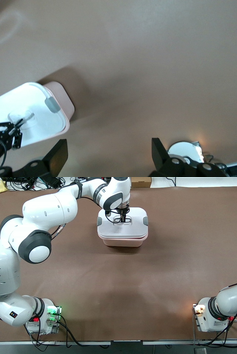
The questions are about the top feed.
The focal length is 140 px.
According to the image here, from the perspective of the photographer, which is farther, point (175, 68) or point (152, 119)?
point (152, 119)

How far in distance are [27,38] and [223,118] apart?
0.975 metres

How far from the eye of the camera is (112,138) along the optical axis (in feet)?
2.576

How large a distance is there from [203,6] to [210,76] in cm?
28.0

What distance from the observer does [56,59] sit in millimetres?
651

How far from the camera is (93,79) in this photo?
66.9 cm

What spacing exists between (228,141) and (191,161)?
0.241 metres

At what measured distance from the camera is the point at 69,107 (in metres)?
0.659

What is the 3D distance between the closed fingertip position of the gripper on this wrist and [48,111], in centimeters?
50.4

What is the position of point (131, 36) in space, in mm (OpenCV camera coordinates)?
(48, -216, 583)

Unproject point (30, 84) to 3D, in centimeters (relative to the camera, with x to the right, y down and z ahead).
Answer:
(-34.6, -1.9, 55.4)

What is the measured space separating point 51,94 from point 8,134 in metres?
0.233

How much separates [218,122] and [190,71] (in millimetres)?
304

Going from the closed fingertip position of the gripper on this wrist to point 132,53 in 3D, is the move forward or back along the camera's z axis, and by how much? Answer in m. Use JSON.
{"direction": "forward", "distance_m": 0.444}

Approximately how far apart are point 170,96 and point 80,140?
21.68 inches

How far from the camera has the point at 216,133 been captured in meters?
0.706

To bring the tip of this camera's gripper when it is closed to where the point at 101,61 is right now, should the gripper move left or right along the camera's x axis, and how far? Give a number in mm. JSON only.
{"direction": "left", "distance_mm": 69}

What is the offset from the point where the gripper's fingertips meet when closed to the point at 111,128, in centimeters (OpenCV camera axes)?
(-3.0, 14.8, 59.6)

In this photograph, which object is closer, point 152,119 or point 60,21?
point 60,21

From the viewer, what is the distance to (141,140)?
77.0 cm

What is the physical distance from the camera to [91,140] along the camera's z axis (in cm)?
80.5

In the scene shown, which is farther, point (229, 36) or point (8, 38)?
point (8, 38)

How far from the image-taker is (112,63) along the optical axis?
63.2cm

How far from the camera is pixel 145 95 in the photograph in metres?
0.671

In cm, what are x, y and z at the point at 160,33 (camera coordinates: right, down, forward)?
(16.4, -22.1, 56.7)
